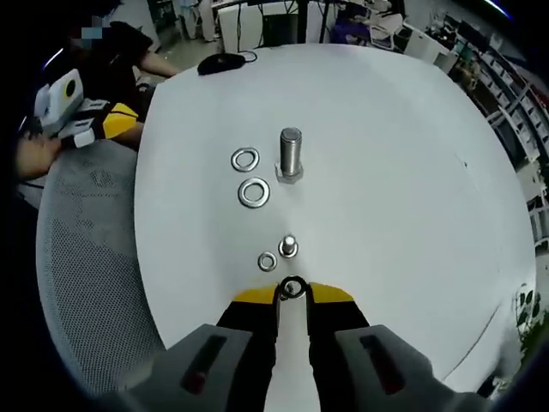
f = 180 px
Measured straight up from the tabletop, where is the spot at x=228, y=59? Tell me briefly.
It's 24 mm up.
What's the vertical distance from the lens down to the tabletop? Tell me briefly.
It's 188 mm up.
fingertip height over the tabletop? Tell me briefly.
The tips are 49 mm up.
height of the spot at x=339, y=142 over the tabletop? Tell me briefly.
Its height is 0 mm.
